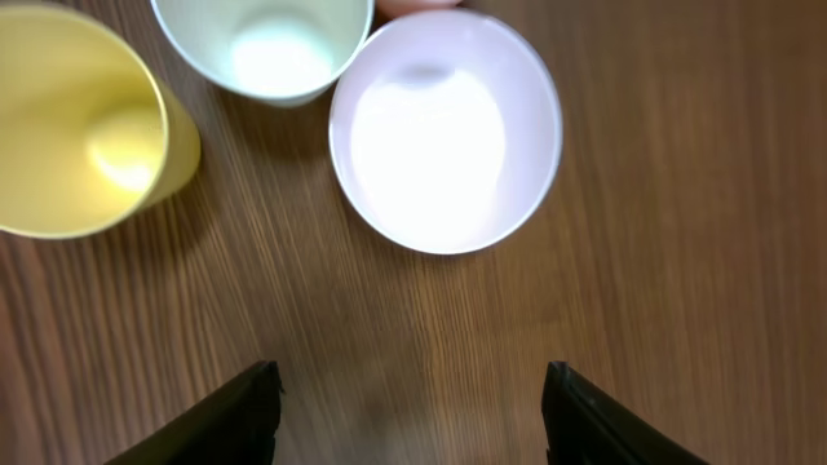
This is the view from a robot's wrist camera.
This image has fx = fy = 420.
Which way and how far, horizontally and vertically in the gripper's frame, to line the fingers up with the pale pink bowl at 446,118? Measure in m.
Move the gripper 0.020m right and 0.023m up.
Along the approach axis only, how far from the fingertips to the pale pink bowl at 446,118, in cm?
Approximately 18.9cm.
